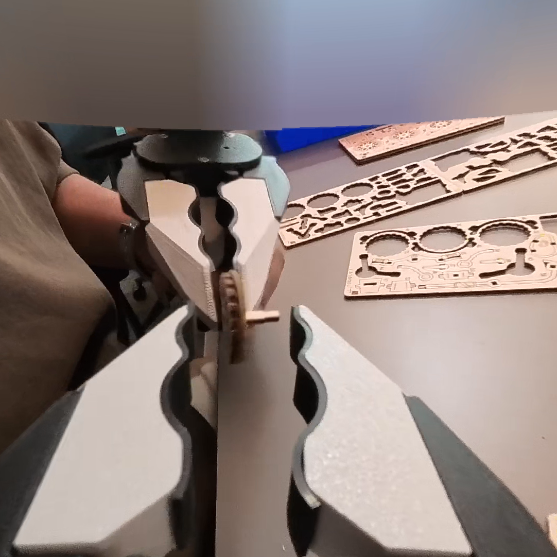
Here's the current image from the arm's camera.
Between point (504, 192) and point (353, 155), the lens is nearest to point (504, 192).
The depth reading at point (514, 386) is 221 mm.
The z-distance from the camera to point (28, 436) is 74 mm.
